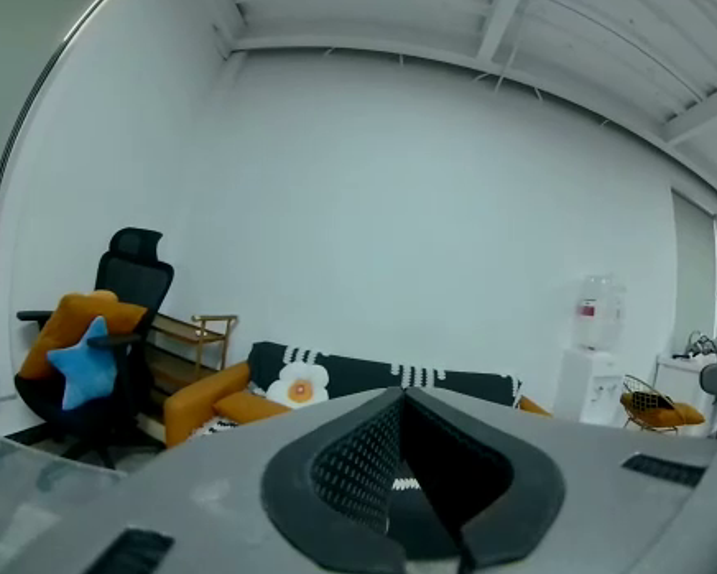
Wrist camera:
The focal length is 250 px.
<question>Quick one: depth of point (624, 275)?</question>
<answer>120.9 cm</answer>
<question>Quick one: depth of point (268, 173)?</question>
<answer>145.4 cm</answer>
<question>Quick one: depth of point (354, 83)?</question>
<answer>142.6 cm</answer>
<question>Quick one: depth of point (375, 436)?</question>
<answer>8.7 cm</answer>
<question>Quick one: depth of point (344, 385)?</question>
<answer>128.0 cm</answer>
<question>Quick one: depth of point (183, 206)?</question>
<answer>150.2 cm</answer>
